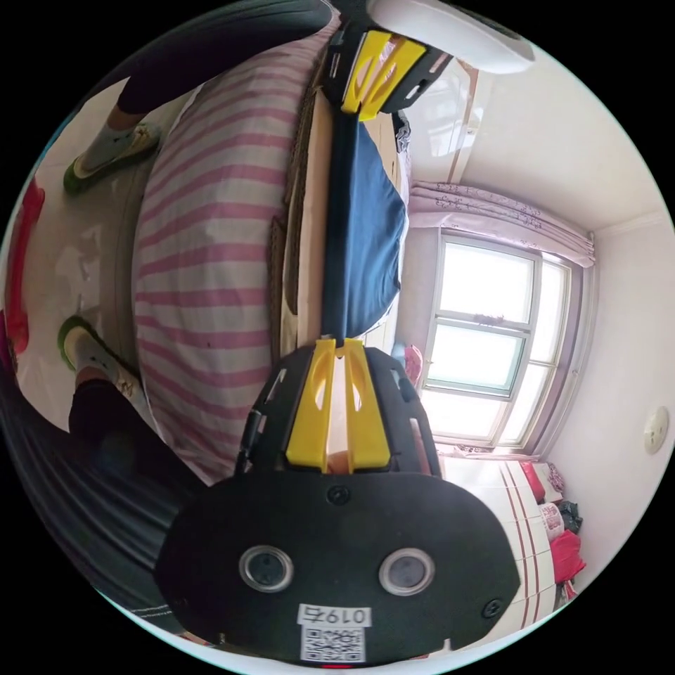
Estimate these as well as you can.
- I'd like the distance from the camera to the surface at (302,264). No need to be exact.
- Along the camera's viewing axis, the surface at (302,264) is 0.20 m out.
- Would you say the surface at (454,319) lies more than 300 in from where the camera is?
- No
